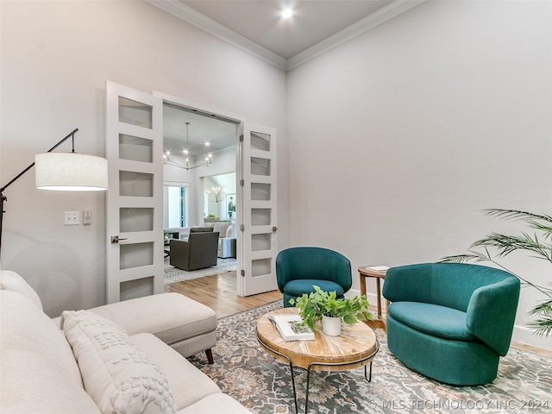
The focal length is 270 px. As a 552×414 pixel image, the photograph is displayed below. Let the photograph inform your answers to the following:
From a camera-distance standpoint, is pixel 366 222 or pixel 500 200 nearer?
pixel 500 200

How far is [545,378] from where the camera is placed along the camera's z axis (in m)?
1.98

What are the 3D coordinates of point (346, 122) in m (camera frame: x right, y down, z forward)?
(1.01, -1.20, 3.88)

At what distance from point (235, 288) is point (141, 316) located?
2.54 m

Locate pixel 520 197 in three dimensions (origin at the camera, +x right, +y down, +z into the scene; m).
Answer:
(2.27, -0.09, 2.52)

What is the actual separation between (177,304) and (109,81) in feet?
7.47

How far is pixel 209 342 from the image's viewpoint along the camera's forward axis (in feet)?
6.95

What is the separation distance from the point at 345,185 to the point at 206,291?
264 centimetres

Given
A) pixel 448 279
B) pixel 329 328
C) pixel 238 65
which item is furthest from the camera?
pixel 238 65

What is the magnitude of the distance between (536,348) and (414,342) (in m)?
1.40

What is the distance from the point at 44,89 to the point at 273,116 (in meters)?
2.93

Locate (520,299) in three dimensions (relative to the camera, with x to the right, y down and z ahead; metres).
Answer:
(2.30, 0.87, 2.56)

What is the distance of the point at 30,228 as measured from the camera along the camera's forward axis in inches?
91.7

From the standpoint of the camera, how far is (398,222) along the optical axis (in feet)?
11.0

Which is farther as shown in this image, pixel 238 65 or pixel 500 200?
pixel 238 65

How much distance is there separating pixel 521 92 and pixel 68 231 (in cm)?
441

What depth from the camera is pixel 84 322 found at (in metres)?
1.17

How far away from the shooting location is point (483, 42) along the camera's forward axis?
9.02 feet

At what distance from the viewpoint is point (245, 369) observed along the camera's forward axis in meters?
2.10

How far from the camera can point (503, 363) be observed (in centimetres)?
218

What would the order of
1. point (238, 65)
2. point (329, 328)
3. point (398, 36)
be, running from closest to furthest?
1. point (329, 328)
2. point (398, 36)
3. point (238, 65)

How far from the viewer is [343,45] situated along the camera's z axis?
12.8ft
